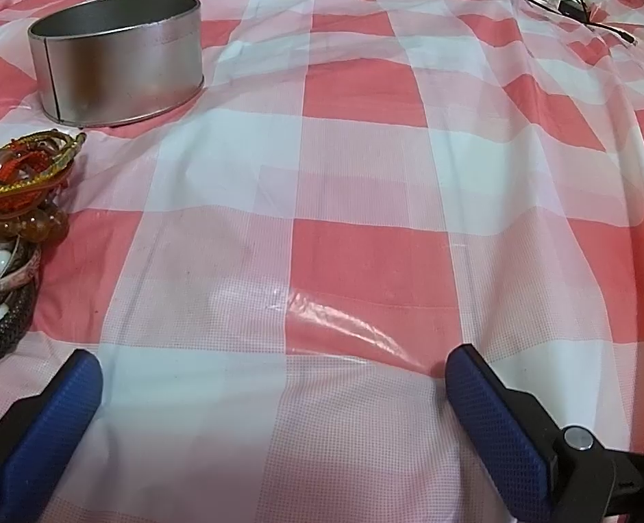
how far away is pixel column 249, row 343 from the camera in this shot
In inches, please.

4.5 in

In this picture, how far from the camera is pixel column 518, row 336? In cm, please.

11.5 cm

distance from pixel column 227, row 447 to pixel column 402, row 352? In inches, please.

2.2 in

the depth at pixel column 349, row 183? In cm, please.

15.9 cm

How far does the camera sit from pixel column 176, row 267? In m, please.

0.130 m

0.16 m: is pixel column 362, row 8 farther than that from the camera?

yes

